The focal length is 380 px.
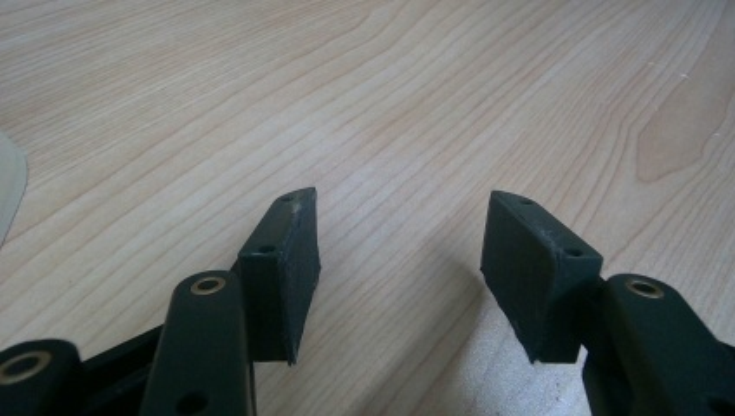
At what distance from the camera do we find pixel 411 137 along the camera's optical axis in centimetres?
13.5

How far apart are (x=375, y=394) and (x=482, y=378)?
2.8 cm

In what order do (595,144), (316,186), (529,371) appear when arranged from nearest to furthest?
(529,371), (316,186), (595,144)

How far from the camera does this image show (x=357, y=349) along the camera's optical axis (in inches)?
3.85

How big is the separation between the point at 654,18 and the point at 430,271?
190mm

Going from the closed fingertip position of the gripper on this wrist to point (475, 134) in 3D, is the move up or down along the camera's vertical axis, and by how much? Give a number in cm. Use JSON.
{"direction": "up", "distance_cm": 3.5}

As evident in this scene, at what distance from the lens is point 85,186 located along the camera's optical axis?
0.374 feet

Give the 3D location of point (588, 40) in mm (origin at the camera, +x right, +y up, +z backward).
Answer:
(104, 79, -175)

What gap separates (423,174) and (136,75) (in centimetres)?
11.2

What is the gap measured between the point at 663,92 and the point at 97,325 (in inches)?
8.73

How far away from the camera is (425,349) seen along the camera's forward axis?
99mm

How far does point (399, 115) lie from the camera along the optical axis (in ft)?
0.459

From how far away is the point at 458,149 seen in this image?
0.441 ft

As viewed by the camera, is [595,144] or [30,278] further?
[595,144]

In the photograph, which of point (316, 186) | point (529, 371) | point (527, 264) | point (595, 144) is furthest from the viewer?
point (595, 144)

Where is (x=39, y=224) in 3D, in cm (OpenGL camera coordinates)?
(-9.4, -0.5, -10.6)

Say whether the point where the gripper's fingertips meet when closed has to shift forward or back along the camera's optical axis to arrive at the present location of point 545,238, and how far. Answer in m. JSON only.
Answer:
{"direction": "back", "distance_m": 0.040}

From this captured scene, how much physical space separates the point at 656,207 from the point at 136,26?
0.209 meters

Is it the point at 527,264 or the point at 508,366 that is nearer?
the point at 527,264

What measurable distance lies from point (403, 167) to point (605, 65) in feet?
0.374

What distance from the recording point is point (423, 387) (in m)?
0.094

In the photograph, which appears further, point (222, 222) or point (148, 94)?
point (148, 94)

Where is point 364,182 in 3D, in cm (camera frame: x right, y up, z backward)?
(-0.1, 0.8, -12.4)

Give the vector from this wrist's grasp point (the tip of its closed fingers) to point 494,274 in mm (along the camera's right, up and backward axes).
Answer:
(23, -10, 16)

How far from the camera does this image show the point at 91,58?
0.140 meters

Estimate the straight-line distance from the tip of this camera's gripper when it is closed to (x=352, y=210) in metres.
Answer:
0.016

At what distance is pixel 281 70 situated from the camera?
0.480ft
